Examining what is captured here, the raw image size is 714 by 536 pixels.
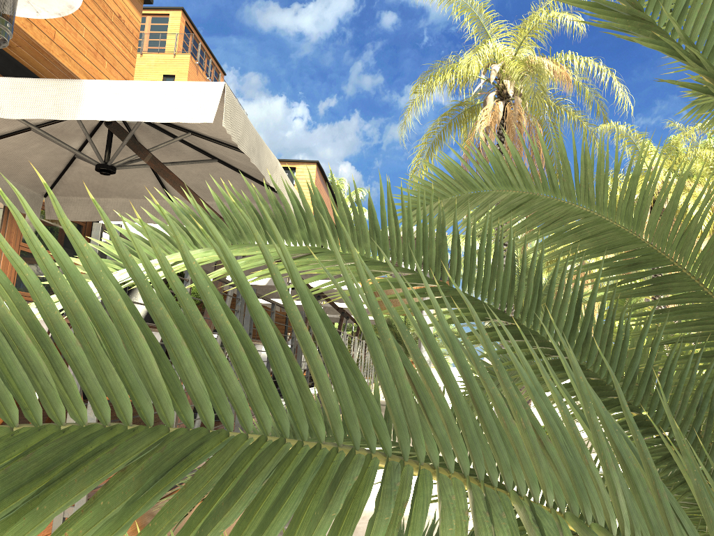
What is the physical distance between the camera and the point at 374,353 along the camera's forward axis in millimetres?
671

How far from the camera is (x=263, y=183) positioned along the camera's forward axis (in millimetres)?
5007

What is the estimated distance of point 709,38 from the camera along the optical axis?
1.21m

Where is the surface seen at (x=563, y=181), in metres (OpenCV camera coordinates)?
(0.77, -0.28, 2.30)

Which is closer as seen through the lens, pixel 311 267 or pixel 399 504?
pixel 399 504

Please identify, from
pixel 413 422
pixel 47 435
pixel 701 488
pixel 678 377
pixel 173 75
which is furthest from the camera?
pixel 173 75

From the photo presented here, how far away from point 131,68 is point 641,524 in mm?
7794

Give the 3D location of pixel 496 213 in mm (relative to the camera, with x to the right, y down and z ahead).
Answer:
(559, -172, 2483)

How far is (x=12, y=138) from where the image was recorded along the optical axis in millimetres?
4415

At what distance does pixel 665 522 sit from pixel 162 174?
12.8 feet

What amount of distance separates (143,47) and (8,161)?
31.0 meters

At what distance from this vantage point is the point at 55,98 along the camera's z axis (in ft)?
9.87

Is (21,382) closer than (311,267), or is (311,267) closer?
(21,382)

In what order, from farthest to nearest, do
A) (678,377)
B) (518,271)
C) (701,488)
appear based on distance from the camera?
(518,271) → (678,377) → (701,488)

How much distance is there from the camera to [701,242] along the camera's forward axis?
187 centimetres

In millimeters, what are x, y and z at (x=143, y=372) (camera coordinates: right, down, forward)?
(-196, 107, 570)

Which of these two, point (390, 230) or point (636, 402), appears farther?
point (390, 230)

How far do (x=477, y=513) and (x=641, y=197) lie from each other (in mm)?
1769

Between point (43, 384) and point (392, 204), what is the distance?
1.28 m

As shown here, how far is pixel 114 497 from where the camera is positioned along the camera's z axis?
40 cm

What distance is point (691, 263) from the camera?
187 centimetres

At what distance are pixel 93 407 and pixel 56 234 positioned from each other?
644 centimetres

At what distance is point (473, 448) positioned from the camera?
66 cm
